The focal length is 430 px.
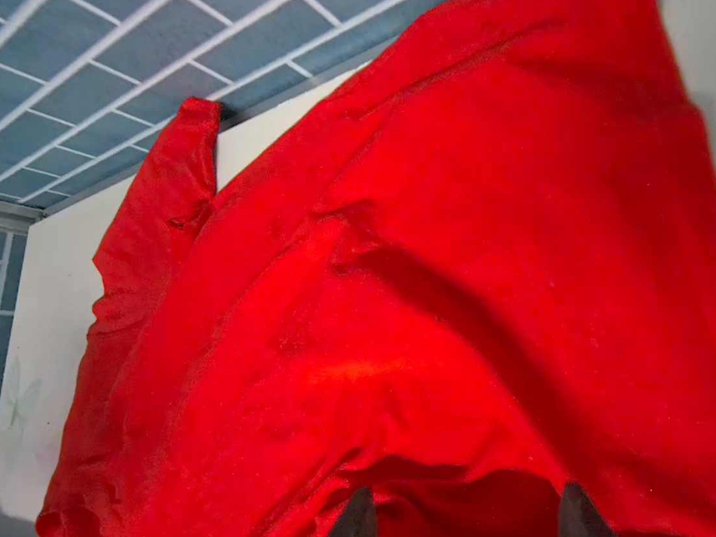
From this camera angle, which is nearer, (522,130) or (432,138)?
(522,130)

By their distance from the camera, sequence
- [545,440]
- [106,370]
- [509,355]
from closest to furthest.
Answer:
[545,440] < [509,355] < [106,370]

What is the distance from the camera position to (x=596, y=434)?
17.5cm

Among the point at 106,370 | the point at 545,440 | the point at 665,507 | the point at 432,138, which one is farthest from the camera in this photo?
the point at 106,370

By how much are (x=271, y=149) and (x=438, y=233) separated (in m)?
0.175

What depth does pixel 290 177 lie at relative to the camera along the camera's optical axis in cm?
34.7

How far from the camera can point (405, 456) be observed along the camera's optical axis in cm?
24.1

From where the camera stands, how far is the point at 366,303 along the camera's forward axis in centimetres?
26.5

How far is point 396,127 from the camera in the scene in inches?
10.79

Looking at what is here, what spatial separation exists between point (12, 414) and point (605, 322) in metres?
0.687

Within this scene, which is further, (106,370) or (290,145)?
(106,370)

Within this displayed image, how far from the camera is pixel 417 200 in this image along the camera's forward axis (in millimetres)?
261

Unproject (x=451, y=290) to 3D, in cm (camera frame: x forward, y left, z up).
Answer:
(23.6, -5.3, -1.2)

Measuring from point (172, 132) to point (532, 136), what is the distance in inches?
13.25

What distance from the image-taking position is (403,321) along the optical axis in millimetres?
245

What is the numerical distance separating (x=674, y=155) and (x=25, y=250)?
2.611 feet

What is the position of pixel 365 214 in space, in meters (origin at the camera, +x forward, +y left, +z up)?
(0.286, -0.008, 0.033)

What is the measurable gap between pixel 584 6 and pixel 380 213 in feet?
0.519

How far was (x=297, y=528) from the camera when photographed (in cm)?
27.6

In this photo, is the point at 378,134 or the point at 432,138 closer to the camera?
the point at 432,138

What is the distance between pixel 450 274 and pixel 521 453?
0.092m

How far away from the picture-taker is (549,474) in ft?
0.607

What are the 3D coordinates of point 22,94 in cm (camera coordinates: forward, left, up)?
(44.1, 27.7, 14.1)
